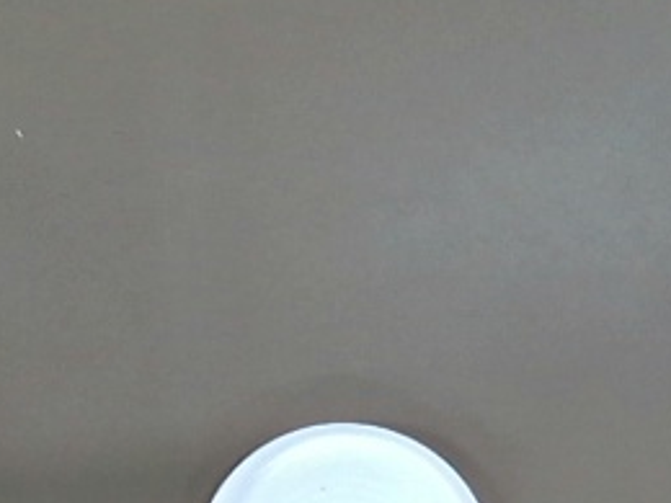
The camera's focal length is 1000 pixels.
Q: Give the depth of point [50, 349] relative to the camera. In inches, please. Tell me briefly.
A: Its depth is about 25.1 inches.
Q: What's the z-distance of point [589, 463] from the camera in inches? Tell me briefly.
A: 23.8 inches, roughly.
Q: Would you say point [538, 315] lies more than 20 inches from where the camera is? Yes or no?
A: Yes.
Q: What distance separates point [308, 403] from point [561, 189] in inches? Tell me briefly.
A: Close to 8.1 inches.
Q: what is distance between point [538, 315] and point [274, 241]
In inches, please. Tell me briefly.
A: ~6.7 inches
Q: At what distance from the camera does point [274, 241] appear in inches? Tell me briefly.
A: 24.8 inches, roughly.
